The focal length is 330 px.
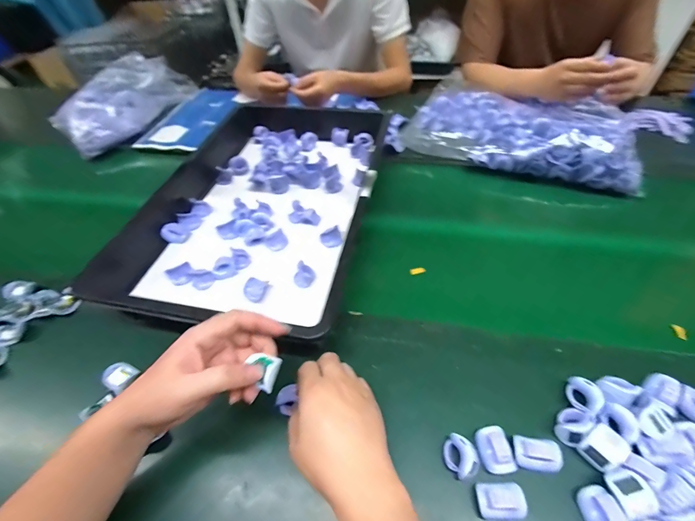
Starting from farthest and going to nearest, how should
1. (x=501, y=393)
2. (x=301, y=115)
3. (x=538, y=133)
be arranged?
(x=301, y=115), (x=538, y=133), (x=501, y=393)

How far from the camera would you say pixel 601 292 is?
2.143 feet

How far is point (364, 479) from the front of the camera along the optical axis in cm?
27.1

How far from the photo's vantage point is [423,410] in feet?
1.351

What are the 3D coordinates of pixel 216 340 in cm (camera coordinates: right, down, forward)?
(-12.7, 7.7, 31.8)

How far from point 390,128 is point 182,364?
2.158 feet

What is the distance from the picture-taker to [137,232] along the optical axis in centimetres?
53.2

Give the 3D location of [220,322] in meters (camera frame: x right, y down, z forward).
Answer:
(-0.121, 0.059, 0.315)

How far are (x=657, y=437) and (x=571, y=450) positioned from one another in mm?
79

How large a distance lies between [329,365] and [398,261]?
41.6cm

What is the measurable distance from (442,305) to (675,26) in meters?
2.403

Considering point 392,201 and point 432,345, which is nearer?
point 432,345

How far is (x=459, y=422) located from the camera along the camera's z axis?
40.0 cm

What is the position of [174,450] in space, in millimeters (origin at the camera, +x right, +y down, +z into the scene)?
(-212, 232, 403)

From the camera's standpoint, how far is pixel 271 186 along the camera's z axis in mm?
670

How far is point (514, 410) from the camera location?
15.28 inches

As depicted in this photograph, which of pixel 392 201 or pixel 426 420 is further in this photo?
pixel 392 201

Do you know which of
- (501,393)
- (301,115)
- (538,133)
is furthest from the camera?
(301,115)

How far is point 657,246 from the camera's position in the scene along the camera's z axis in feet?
2.038

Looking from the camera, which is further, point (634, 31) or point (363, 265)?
point (634, 31)

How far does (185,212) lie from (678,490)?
28.77 inches

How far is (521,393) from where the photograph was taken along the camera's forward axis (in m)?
0.392

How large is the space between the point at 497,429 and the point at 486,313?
0.414 meters
